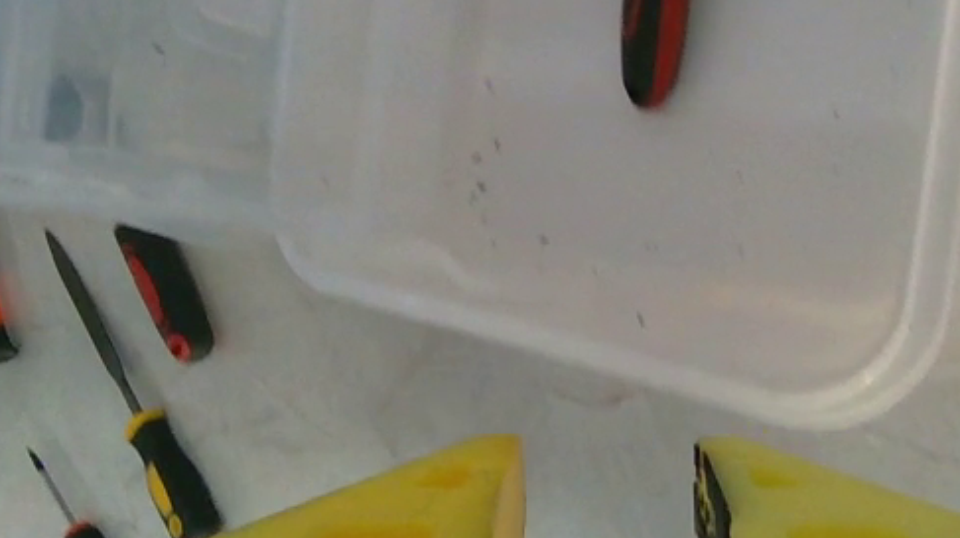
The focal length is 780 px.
- Is the yellow-black handle located at (178, 487) located at the right of the gripper, in this picture?
(a) No
(b) Yes
- (a) No
- How far forward of the tool tip is the yellow-black handle located at (178, 487), along the tool axis?
(a) 3.5 in
(b) 5.8 in
(c) 2.1 in
- (b) 5.8 in
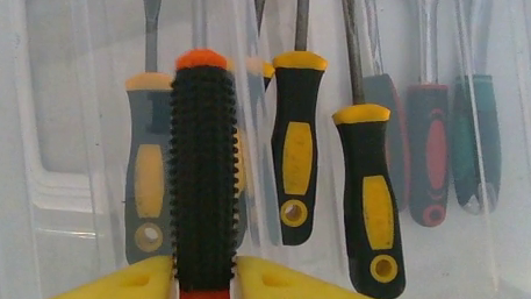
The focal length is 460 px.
- Is the screwdriver located at (370, 211) located at the right of the gripper, in this picture?
(a) No
(b) Yes
- (b) Yes
- How far forward of the tool tip is the screwdriver located at (370, 211), along the tool axis?
(a) 0.9 in
(b) 1.7 in
- (b) 1.7 in
